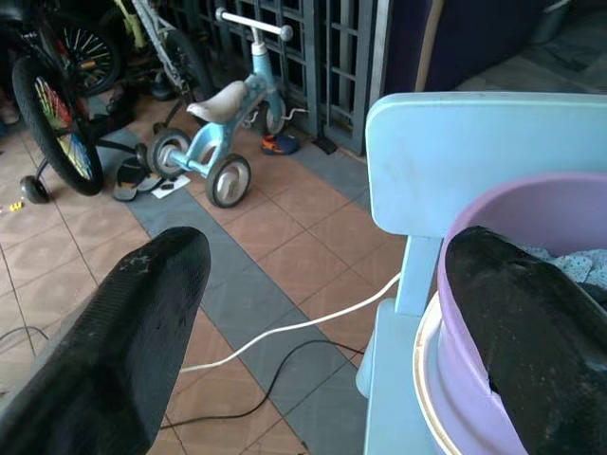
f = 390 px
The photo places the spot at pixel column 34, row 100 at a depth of 101 centimeters.
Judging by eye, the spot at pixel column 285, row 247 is 110 centimeters from the camera.
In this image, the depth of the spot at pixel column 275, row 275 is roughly 104 centimeters.
